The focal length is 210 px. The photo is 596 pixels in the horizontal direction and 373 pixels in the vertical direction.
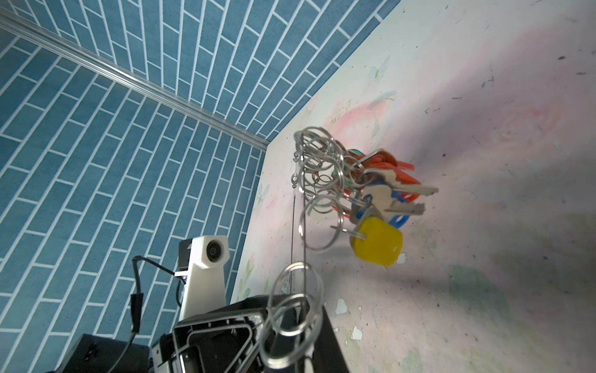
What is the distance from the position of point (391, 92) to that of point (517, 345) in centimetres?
28.6

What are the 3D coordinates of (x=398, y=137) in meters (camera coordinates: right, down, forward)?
(0.121, -0.068, 0.268)

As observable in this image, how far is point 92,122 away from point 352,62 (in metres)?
0.718

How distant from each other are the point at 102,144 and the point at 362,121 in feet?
2.335

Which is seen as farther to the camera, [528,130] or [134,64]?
[134,64]

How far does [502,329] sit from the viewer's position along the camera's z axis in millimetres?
139

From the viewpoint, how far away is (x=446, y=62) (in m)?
0.243

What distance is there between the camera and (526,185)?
0.499 feet

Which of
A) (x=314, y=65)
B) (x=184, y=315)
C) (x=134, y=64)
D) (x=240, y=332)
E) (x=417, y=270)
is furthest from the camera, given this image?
(x=134, y=64)

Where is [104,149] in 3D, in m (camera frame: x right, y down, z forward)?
(-0.563, -0.119, 0.593)

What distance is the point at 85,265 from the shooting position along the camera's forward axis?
522 mm

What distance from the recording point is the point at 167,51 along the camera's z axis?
563 mm

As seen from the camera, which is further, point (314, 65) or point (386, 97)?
point (314, 65)

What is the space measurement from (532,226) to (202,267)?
0.840 feet

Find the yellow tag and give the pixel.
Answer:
(377, 242)

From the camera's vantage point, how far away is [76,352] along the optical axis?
15.9cm

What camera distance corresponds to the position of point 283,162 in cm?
60.6

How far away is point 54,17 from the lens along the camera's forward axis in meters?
0.531
